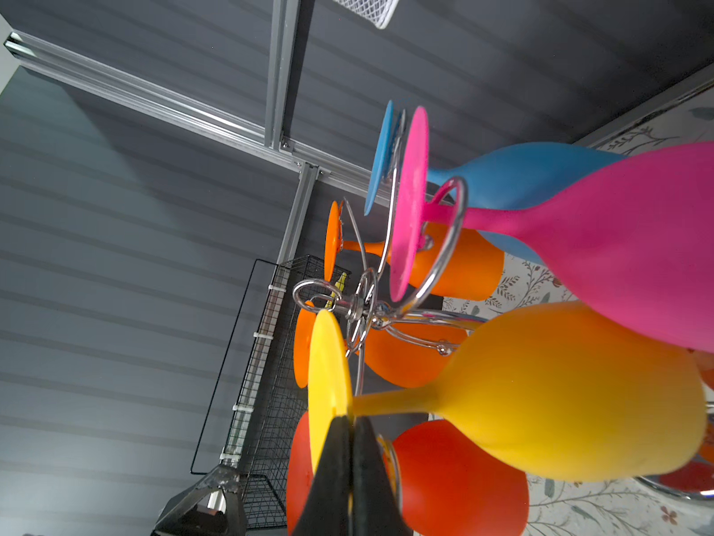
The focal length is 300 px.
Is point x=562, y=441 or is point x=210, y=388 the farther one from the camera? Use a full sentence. Between point x=562, y=441 and point x=210, y=388, the more distant from the lens is point x=210, y=388.
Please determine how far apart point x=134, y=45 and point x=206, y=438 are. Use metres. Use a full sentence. The 3D distance between point x=134, y=45 and point x=206, y=438 comes to 0.655 m.
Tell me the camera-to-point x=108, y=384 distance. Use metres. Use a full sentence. Looking through the camera, point x=108, y=384 is about 0.512 m away.
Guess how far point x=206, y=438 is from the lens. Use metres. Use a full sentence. The distance from the camera to point x=206, y=438 is 0.546 m.
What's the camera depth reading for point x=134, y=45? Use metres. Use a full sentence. The z-distance from the camera to point x=134, y=45 is 0.497 m.
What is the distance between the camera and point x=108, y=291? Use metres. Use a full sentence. Seen from the camera, point x=108, y=291 lies at a depth of 0.531 m.
